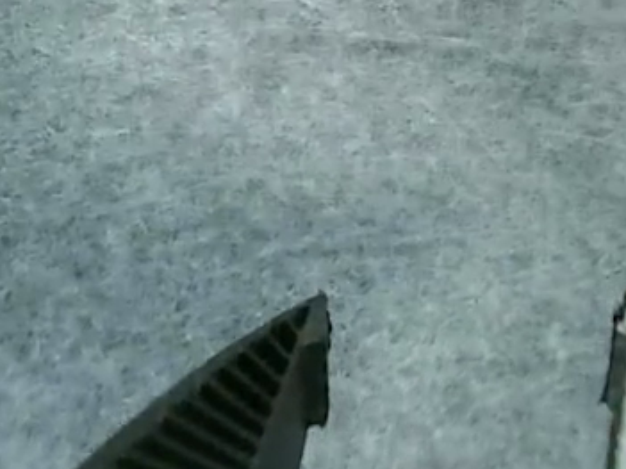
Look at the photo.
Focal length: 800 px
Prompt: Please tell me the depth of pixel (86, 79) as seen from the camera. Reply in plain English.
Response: Pixel (86, 79) sits about 18.2 cm away.

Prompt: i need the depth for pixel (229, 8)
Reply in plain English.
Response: Somewhere near 18.8 cm.

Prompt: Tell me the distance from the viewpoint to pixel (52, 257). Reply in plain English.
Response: About 17.0 cm from the camera.

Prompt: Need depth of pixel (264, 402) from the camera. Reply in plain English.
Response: About 10.9 cm.

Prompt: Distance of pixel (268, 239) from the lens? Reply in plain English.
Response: Close to 17.2 cm.

